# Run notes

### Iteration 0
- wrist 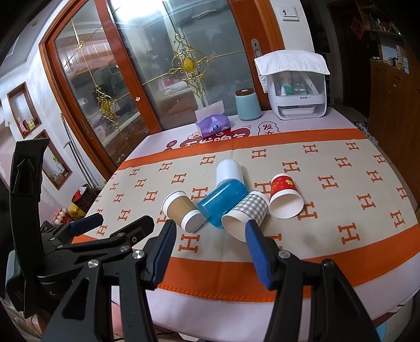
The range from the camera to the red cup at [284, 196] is 29.5 centimetres.
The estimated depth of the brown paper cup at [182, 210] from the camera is 33.8 centimetres.
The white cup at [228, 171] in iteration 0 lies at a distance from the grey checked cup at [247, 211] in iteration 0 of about 13.6 centimetres.
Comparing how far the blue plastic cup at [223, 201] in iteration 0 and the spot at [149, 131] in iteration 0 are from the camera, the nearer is the blue plastic cup at [223, 201] in iteration 0.

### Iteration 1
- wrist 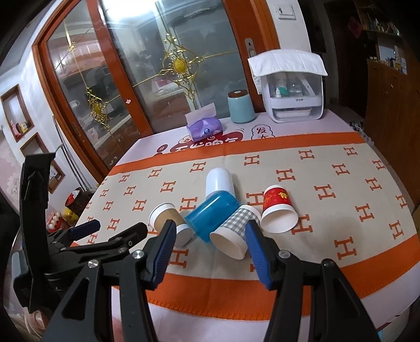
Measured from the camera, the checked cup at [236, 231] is 25.2 centimetres away.
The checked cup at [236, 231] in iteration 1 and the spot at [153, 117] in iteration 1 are 86.1 centimetres apart.
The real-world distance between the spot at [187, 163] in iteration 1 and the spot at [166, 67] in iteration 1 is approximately 54.4 centimetres.

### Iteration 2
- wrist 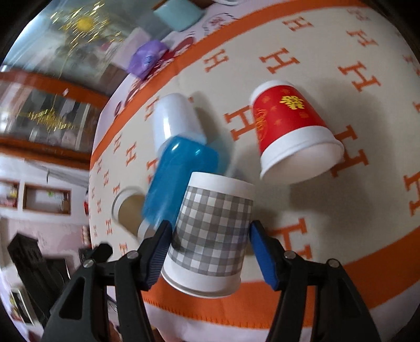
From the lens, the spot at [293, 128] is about 9.0 centimetres away.
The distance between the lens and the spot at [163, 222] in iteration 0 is 40.1 centimetres.
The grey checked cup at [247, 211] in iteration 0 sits 27.8 centimetres from the camera.
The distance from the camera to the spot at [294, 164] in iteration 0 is 41.2 centimetres.
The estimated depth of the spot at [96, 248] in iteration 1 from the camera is 10.6 centimetres.
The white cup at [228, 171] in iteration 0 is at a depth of 38.8 centimetres.
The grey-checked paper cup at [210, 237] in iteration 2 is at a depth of 10.2 centimetres.
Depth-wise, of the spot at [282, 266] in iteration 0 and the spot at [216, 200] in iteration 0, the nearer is the spot at [282, 266] in iteration 0.
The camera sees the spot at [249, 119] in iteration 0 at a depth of 69.0 centimetres.
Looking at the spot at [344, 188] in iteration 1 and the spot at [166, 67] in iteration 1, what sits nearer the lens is the spot at [344, 188] in iteration 1.
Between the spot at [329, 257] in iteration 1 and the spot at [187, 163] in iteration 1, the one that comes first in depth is the spot at [329, 257] in iteration 1.
